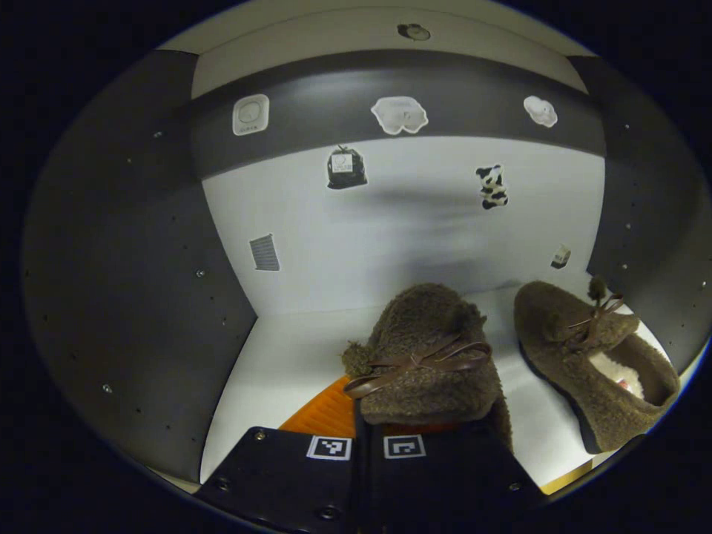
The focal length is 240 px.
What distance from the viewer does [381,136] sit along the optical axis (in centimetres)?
18.0

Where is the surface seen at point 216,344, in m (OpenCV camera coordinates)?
(-0.142, 0.087, 0.197)

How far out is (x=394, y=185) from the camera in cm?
20.4

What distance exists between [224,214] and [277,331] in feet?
0.544

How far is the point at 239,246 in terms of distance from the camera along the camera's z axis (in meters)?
0.245

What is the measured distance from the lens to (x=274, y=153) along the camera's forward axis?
0.628 feet

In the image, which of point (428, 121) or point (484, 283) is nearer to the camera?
point (428, 121)

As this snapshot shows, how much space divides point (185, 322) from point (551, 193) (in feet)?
1.301

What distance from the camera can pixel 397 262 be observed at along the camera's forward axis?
0.248m

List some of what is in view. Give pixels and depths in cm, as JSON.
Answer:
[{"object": "white compartment floor", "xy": [288, 356], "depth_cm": 22.9}]

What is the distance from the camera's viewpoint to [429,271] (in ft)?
0.824

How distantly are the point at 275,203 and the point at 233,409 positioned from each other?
23.2 centimetres

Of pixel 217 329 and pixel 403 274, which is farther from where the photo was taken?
pixel 403 274

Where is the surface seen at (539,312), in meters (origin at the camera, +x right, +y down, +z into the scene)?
(0.155, 0.043, 0.154)

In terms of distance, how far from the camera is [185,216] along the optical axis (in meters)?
0.178

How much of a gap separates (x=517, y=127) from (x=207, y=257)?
13.75 inches

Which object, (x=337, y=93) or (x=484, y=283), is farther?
(x=484, y=283)

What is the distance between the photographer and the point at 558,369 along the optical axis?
0.362 feet
